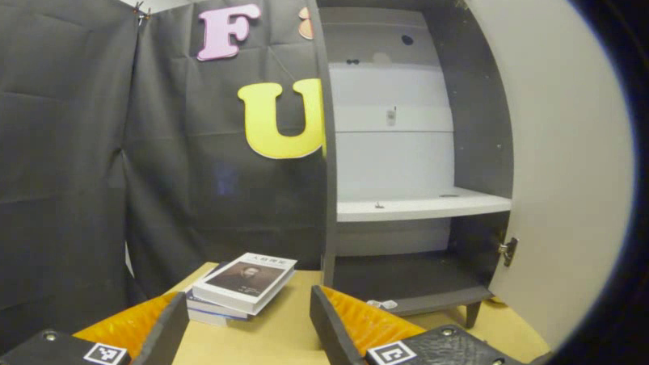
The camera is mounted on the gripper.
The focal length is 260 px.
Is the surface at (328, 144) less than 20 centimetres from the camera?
no
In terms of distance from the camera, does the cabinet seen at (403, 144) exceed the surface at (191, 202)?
no
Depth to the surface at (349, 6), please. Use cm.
The camera is separated from the surface at (349, 6) by 62.9 centimetres.
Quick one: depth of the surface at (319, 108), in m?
The range from the camera to the surface at (319, 108) is 0.847 metres.
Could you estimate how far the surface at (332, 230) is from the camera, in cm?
Relative to the camera, the surface at (332, 230) sits at a depth of 38.5 centimetres.
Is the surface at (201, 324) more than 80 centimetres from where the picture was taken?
no
